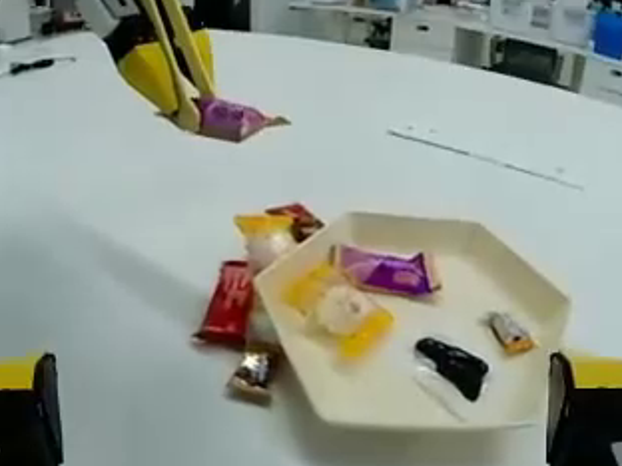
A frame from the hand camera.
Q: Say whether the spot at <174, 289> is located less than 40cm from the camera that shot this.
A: yes
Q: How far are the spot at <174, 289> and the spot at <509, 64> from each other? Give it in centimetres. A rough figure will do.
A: 321cm
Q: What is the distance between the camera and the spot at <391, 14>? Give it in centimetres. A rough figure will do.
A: 220cm
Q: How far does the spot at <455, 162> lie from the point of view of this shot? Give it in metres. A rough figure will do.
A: 0.52m
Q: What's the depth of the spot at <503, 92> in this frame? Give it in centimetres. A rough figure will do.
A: 84cm
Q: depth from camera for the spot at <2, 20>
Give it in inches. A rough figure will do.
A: 155in
